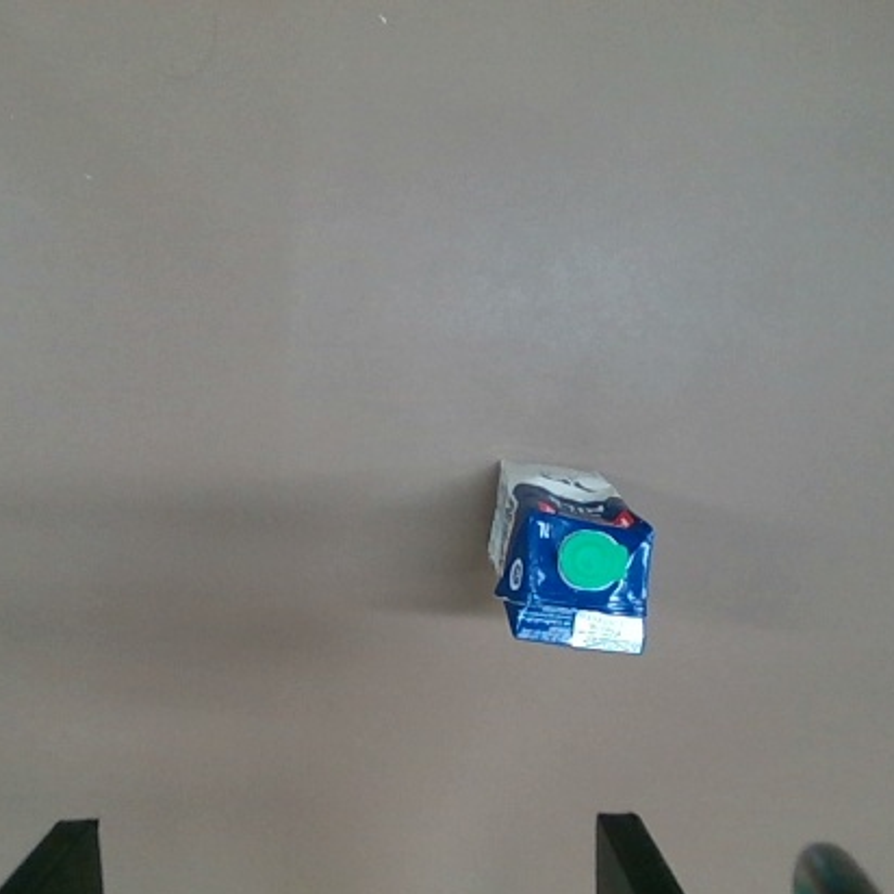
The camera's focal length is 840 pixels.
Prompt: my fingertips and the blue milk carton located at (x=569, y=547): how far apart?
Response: 0.30 meters

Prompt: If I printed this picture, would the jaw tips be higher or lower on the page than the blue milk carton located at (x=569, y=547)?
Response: lower

